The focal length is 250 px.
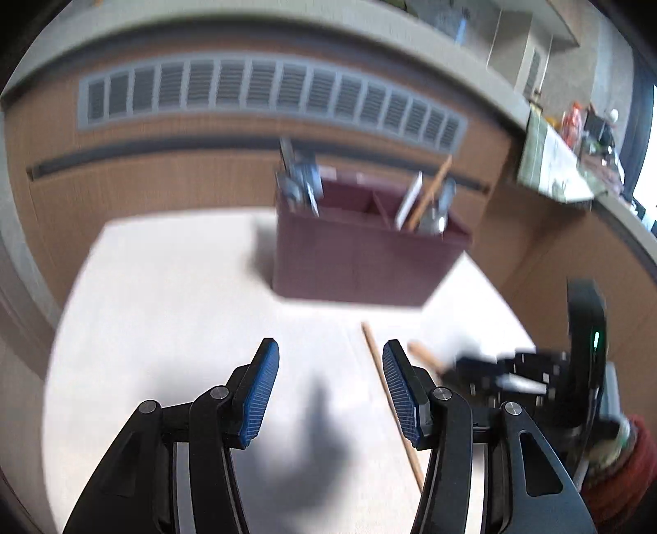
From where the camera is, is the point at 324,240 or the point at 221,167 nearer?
the point at 324,240

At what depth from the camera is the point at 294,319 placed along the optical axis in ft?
0.746

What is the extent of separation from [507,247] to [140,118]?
0.874 m

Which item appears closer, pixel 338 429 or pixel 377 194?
pixel 338 429

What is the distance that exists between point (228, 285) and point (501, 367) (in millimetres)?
270

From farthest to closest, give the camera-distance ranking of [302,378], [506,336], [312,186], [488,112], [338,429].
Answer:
[488,112] > [506,336] > [312,186] > [302,378] > [338,429]

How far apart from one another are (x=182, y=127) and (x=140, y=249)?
0.154m

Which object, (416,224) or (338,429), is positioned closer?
(338,429)

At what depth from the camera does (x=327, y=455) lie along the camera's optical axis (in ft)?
0.475

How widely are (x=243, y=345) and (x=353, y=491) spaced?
0.143 metres

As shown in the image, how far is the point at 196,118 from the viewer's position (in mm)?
225

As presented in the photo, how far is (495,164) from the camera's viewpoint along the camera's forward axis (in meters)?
0.395

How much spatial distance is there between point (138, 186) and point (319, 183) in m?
0.253

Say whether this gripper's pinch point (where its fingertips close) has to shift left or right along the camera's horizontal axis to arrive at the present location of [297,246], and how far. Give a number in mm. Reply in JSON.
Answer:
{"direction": "left", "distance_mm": 25}

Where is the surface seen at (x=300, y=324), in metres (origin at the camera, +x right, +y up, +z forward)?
(-0.026, -0.042, 0.225)

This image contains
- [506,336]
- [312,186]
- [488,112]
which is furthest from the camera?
[488,112]

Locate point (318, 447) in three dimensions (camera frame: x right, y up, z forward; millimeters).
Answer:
(-8, -119, 148)

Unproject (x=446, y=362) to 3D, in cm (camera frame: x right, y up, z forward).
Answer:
(11.8, -8.6, 22.7)

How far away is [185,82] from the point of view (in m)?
0.187

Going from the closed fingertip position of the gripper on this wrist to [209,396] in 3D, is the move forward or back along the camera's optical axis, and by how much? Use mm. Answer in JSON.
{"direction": "back", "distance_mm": 60}

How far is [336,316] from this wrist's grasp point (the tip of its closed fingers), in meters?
0.111

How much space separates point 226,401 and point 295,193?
0.164 meters

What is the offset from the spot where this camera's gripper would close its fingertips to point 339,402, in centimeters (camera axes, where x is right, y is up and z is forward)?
(0.7, -6.1, 4.8)

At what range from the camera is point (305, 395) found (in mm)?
177

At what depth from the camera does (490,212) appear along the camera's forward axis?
1.607 feet

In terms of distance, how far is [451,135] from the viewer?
0.332 metres

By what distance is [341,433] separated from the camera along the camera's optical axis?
0.160 meters
